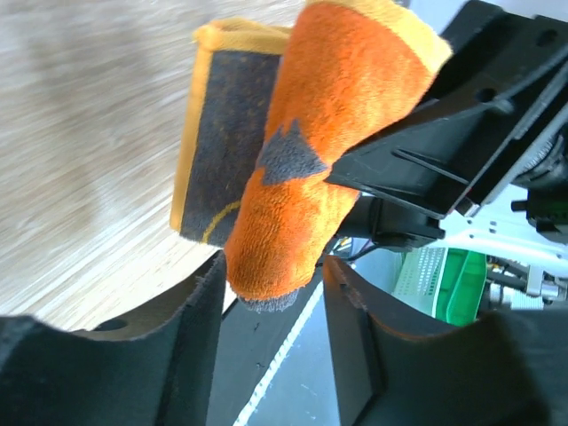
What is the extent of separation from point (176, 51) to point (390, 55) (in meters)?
0.213

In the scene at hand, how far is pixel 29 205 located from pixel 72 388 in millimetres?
197

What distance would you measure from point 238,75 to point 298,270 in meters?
0.085

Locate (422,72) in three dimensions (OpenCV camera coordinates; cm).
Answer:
(5.1, -5.3, 13.0)

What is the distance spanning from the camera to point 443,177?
18.4 cm

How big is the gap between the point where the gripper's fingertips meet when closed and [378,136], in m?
0.070

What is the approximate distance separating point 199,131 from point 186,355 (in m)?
0.100

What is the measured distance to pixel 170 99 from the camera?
0.277 meters

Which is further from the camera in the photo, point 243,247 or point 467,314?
point 467,314

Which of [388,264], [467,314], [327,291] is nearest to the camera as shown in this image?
[327,291]

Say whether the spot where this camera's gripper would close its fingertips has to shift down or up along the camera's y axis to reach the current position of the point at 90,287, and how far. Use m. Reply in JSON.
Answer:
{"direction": "down", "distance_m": 0.030}

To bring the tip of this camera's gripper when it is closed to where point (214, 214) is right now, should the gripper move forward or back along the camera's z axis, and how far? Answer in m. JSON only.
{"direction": "forward", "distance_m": 0.026}

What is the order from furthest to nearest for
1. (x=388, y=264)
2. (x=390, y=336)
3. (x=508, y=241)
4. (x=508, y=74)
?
(x=388, y=264), (x=508, y=241), (x=508, y=74), (x=390, y=336)

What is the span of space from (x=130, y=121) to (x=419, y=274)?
2.426 ft

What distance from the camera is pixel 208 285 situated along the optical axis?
10.8 centimetres

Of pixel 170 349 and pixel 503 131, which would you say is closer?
pixel 170 349

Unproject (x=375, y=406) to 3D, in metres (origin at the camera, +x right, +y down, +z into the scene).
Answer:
(0.019, 0.040, 0.073)

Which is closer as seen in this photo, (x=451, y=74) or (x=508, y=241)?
(x=451, y=74)

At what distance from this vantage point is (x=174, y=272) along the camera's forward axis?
0.290 m

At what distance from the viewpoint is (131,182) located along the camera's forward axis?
25.2 cm

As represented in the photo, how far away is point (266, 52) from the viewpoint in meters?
0.136

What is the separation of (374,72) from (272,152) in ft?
0.154

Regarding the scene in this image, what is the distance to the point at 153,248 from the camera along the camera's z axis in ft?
0.890

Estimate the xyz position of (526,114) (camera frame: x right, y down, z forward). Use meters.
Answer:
(0.112, -0.047, 0.160)

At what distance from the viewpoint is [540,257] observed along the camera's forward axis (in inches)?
16.64

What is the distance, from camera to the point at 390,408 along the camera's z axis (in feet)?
0.225

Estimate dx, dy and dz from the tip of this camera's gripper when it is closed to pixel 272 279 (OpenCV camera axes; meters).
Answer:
(-0.002, 0.009, -0.002)
